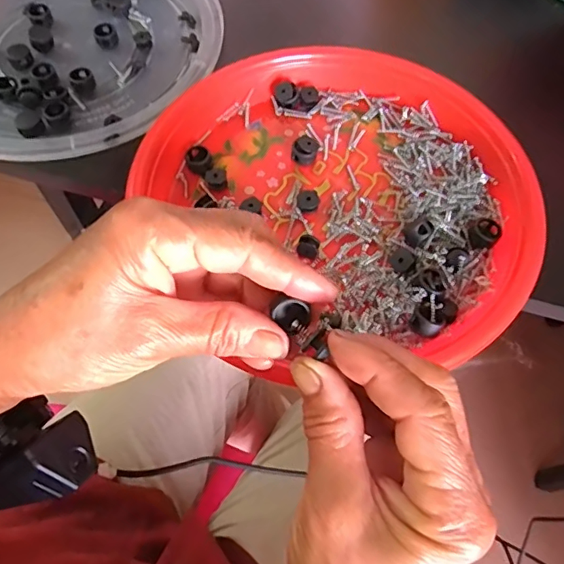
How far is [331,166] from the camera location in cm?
33.5

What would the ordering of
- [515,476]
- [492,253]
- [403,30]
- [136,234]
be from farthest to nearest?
[515,476], [403,30], [492,253], [136,234]

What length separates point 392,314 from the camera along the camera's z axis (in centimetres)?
27.3

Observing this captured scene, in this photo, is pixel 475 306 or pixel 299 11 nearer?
pixel 475 306

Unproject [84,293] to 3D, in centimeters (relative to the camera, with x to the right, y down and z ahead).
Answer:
(-6.9, 0.4, 17.5)

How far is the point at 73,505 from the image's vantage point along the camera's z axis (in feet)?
1.43

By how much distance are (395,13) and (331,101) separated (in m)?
0.32

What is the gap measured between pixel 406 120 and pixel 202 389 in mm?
330

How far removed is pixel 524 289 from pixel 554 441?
92.5cm

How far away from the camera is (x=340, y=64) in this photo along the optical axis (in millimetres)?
361

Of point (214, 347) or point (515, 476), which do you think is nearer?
point (214, 347)

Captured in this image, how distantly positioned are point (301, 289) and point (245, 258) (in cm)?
2.6

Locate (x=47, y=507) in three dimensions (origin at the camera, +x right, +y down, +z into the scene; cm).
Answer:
(-20.0, 19.2, 42.9)

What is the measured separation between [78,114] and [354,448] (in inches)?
11.77

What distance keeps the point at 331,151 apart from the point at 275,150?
0.04 m

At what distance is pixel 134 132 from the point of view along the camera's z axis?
1.101 ft

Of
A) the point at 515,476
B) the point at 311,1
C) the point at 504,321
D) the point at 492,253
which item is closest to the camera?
the point at 504,321

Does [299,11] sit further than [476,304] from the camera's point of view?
Yes

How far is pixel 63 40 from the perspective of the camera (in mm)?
393

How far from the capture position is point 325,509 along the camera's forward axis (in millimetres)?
177

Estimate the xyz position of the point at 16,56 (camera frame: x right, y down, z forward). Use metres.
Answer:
(-0.195, -0.166, 0.370)

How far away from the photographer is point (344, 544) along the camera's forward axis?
0.17m

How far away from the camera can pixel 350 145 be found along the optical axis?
1.128 ft
